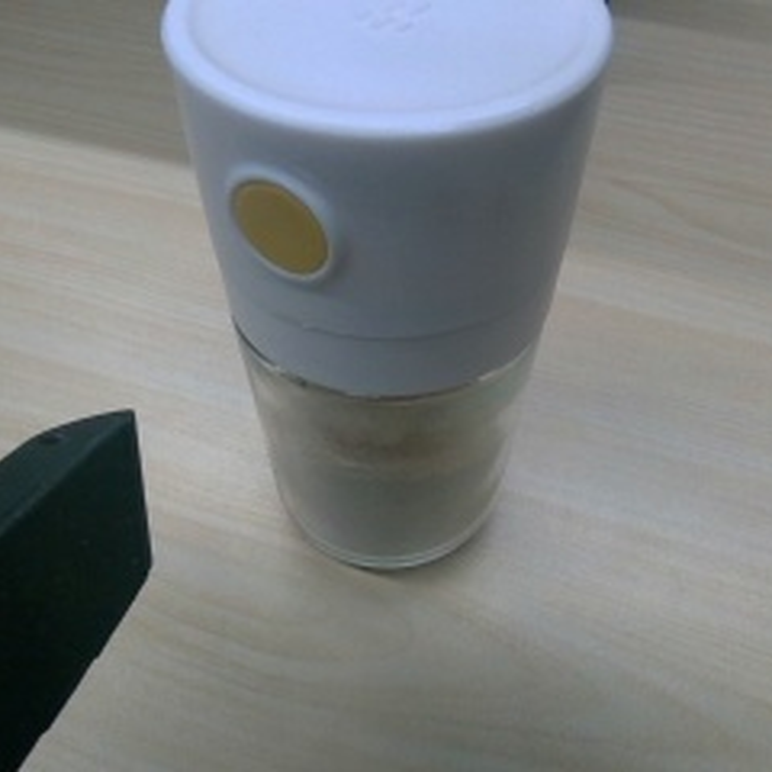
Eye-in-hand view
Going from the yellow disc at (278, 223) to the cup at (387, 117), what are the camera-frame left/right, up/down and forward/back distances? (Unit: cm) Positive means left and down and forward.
-1.7, -1.2, -1.2
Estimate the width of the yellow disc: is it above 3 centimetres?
No.
